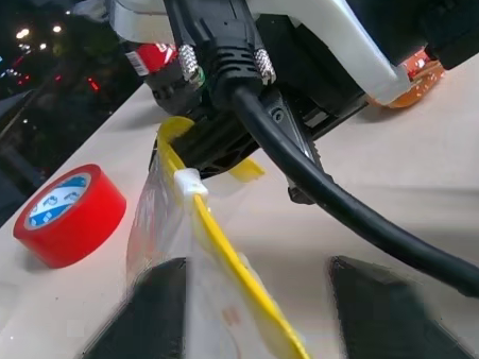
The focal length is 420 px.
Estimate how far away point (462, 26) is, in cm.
11.6
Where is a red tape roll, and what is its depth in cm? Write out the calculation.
Position in the image: (77, 210)
Opposite edges: (31, 251), (111, 182)
Size in pixels = √((111 − 31)² + (251 − 182)²) = 106 px
Actual size ≈ 10.0 cm
Depth = focal length × actual size ÷ size in pixels = 420 × 10.0 ÷ 106 = 39.6 cm
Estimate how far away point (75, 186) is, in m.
0.427
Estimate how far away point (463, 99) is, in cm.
29.2
